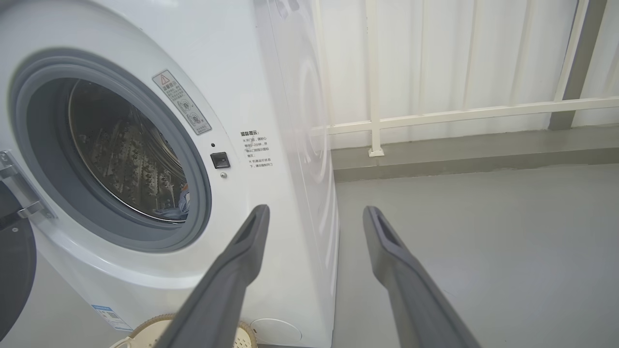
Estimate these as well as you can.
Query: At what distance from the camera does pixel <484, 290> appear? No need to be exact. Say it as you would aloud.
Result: fifty-seven centimetres
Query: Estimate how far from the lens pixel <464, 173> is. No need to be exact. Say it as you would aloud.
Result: one hundred five centimetres
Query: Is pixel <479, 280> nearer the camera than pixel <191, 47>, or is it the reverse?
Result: pixel <191, 47>
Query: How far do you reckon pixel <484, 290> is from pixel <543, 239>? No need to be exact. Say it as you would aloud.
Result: twenty-nine centimetres
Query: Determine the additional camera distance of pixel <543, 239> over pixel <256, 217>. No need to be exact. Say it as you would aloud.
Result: fifty-seven centimetres
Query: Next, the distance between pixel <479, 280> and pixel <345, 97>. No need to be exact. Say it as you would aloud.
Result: ninety-four centimetres
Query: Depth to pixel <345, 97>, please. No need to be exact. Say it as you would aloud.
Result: one hundred seventeen centimetres
